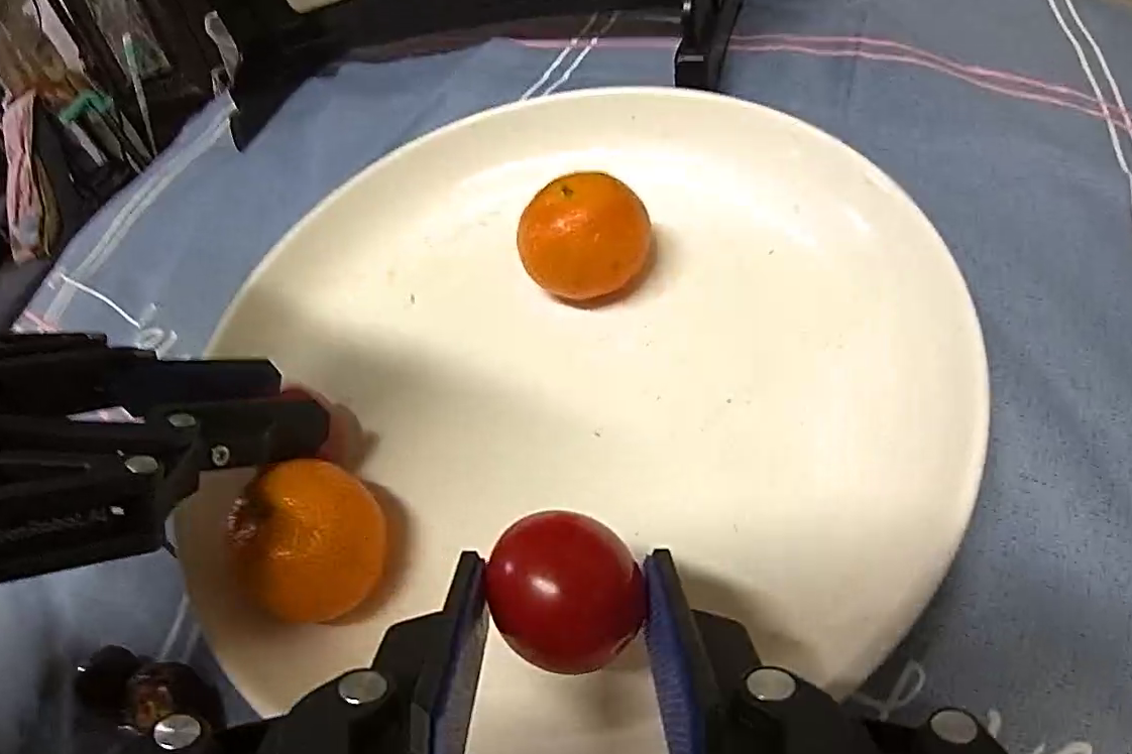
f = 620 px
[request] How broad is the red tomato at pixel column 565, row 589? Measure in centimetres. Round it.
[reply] About 3 cm.
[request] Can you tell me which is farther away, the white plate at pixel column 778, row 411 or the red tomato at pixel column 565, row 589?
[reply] The white plate, I'd say.
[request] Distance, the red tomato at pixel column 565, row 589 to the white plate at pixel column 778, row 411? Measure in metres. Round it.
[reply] I get 0.09 m.
